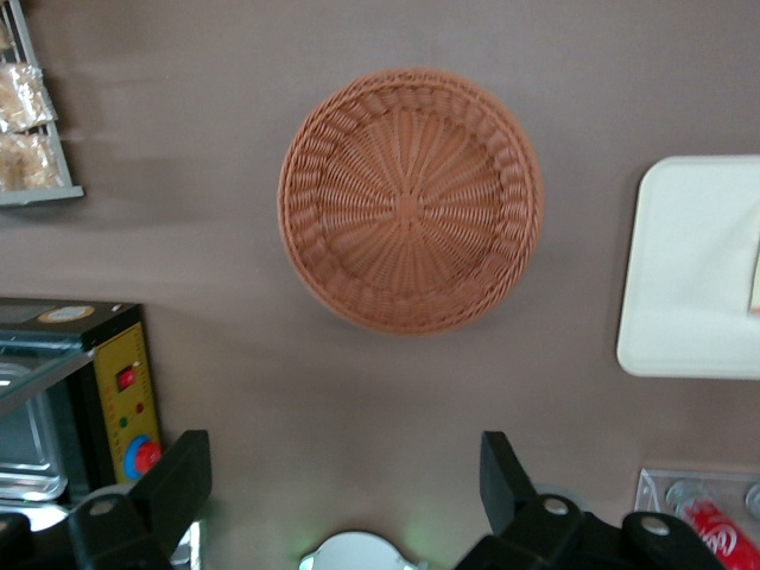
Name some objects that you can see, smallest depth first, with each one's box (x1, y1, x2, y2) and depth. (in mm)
white plastic tray: [618, 156, 760, 380]; 533 mm
brown wicker basket: [278, 69, 543, 335]; 552 mm
black yellow toaster oven: [0, 298, 162, 505]; 555 mm
clear packaged bread: [0, 134, 63, 191]; 572 mm
clear plastic container: [0, 357, 68, 501]; 599 mm
red soda can: [666, 481, 760, 570]; 609 mm

